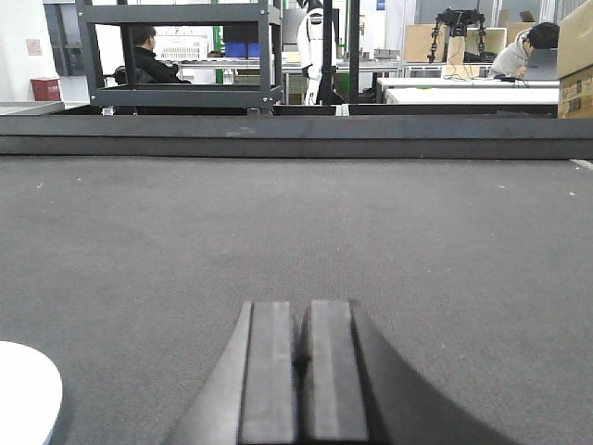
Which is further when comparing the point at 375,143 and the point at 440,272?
the point at 375,143

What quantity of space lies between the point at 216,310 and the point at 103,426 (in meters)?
0.143

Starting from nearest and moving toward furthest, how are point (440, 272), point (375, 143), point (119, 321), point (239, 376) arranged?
point (239, 376), point (119, 321), point (440, 272), point (375, 143)

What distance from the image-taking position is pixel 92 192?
776 mm

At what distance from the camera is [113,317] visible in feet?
1.358

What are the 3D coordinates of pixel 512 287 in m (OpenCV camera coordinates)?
(0.211, 0.079, 0.450)

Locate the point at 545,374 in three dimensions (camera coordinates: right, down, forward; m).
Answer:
(0.178, 0.120, 0.330)

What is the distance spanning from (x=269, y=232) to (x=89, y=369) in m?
0.287

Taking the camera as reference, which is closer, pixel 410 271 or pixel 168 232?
pixel 410 271

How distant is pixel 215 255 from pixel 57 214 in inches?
11.53

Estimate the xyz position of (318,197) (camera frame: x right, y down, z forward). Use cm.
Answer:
(3.6, -1.4, 72.1)

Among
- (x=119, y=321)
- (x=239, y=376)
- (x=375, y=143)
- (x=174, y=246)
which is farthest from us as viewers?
(x=375, y=143)

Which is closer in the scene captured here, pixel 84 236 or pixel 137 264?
pixel 137 264

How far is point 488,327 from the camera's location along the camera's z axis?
1.276ft

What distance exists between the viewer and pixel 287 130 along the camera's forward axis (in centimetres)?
94.8

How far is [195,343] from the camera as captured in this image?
0.371m

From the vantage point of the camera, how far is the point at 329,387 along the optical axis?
8.1 centimetres

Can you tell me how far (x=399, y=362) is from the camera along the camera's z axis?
0.088 metres

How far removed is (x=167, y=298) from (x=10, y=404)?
156 mm

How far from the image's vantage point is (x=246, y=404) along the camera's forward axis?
77 millimetres

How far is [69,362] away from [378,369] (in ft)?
1.122

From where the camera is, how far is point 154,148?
39.74 inches

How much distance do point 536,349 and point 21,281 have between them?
49.3cm
